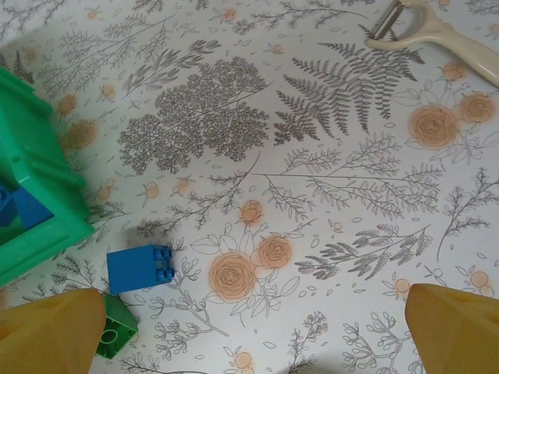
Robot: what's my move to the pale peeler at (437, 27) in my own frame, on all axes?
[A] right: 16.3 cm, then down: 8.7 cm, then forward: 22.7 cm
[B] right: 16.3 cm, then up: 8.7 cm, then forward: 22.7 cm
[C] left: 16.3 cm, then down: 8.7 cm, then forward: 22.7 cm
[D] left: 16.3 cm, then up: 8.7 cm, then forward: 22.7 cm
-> [B] right: 16.3 cm, then up: 8.7 cm, then forward: 22.7 cm
